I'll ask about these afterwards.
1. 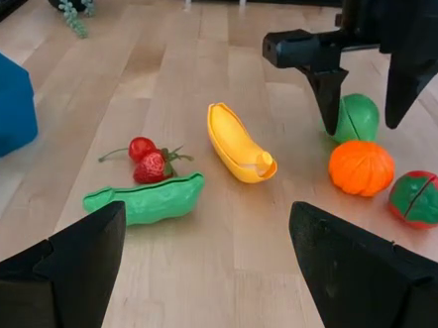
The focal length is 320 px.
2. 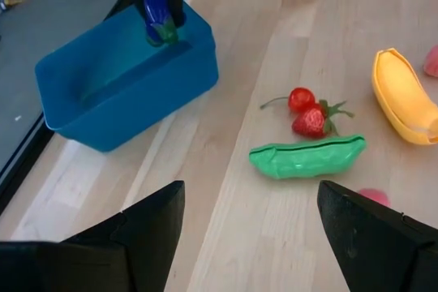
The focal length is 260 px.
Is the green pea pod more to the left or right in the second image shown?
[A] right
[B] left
A
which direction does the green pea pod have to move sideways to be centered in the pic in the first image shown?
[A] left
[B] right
B
